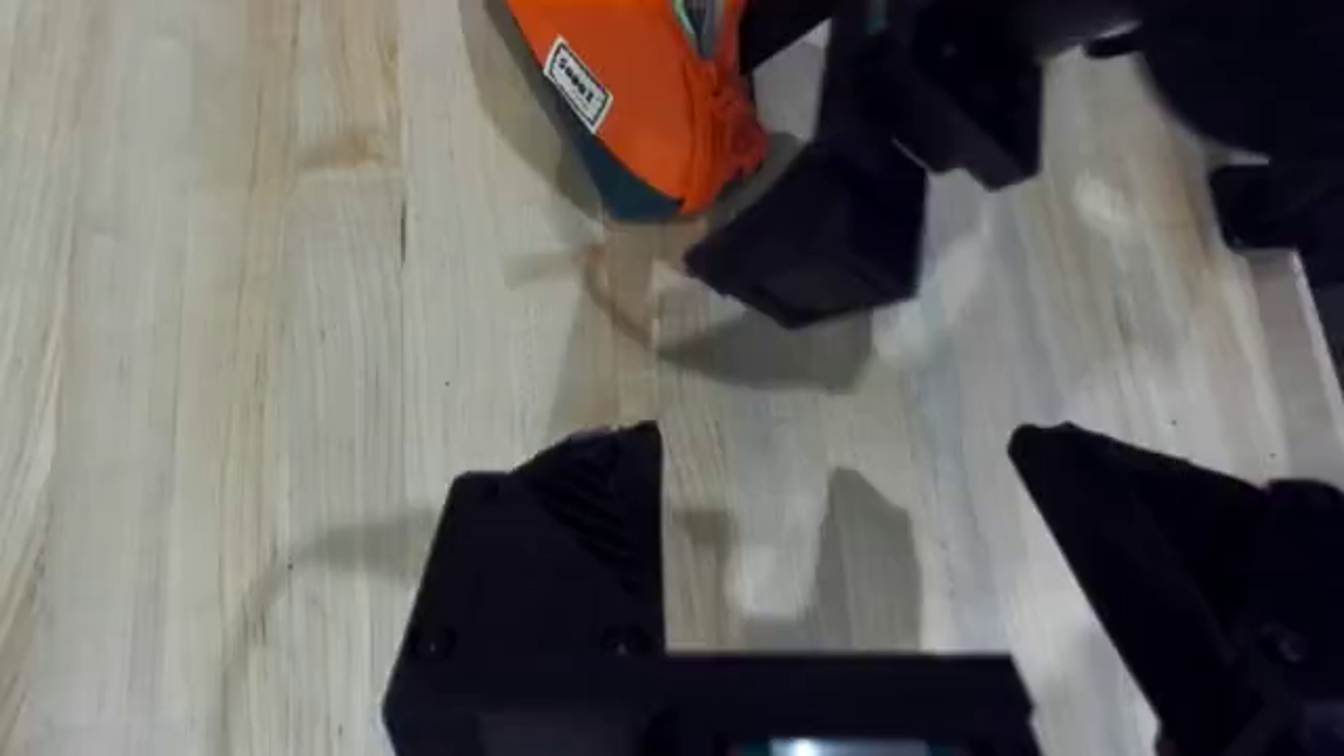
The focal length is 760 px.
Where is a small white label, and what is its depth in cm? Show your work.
Location: (572, 76)
Edges: (548, 52), (603, 116)
Apparent size = √((603 - 548)² + (116 - 52)²) = 84 px
Physical size ≈ 3.8 cm
Distance = focal length × physical size / apparent size = 760 × 3.8 / 84 = 34.4 cm
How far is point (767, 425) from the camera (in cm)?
34.2
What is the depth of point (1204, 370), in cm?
37.4
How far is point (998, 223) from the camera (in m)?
0.381
